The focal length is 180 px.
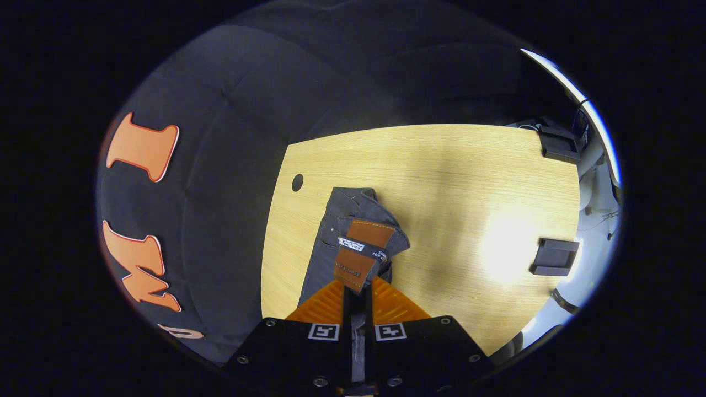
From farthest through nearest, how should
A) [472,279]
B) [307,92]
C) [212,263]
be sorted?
[307,92] → [212,263] → [472,279]

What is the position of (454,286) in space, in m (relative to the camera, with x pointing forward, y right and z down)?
(0.209, 0.152, 0.144)

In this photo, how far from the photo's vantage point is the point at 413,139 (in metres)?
0.308

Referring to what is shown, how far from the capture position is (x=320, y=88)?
0.451m

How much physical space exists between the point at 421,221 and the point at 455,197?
70 mm

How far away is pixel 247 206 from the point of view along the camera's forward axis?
0.472m

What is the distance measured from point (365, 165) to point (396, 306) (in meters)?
0.316

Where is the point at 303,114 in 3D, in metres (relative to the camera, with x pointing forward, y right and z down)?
(0.534, -0.179, -0.355)

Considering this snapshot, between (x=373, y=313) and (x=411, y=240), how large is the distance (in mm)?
205

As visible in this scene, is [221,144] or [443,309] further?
[221,144]

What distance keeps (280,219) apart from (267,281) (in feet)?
0.851

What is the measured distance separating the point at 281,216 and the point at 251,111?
38.4 centimetres

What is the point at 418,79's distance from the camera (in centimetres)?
44.1

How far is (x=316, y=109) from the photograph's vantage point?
53.4 centimetres

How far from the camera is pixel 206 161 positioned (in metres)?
0.323

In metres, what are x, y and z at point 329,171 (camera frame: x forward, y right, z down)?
(0.419, -0.060, -0.087)

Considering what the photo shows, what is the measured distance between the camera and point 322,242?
14.31 inches

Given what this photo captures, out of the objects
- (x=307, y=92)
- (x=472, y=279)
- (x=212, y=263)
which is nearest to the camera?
(x=472, y=279)

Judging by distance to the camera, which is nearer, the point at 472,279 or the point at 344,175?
the point at 472,279

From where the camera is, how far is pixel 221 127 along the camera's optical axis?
1.092ft

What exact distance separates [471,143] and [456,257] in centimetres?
21.6

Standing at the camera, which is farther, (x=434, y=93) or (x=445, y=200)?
(x=434, y=93)

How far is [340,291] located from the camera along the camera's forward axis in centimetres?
11.4
